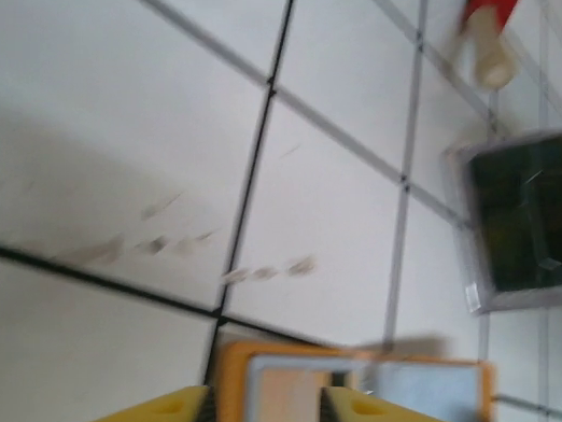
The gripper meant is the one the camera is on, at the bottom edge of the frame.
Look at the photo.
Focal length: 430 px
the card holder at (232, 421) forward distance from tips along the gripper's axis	3.4 cm
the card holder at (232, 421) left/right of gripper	left
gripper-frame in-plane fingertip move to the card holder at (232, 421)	left 1.2 cm, down 4.3 cm
